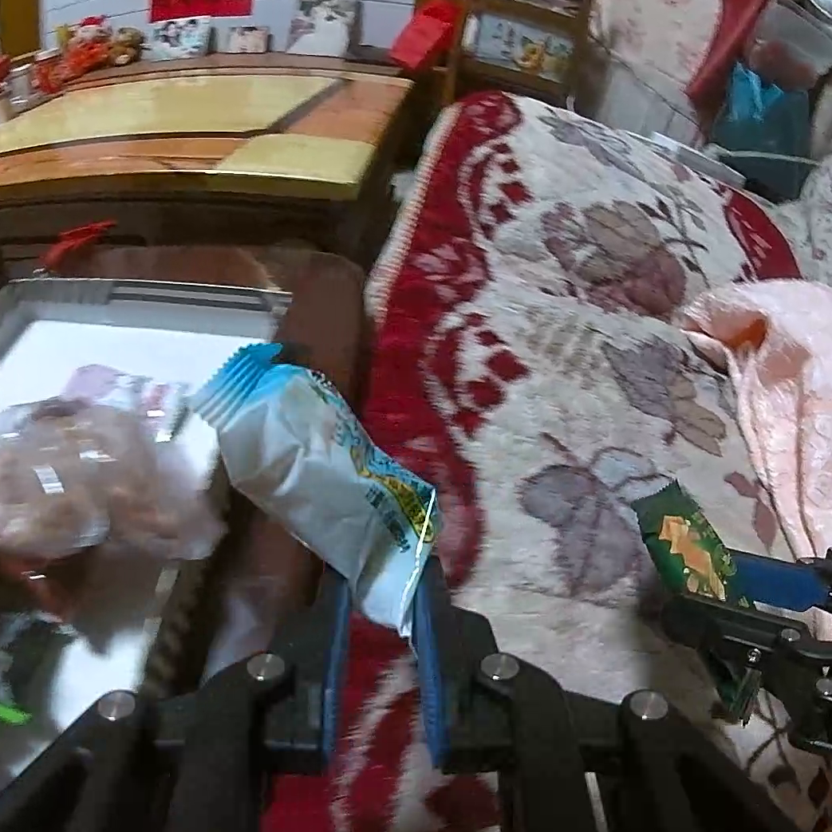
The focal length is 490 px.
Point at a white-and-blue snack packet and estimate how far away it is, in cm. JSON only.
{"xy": [296, 448], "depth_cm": 9.5}
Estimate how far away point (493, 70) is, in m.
1.05
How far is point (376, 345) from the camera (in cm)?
34.6
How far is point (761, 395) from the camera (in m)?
0.34
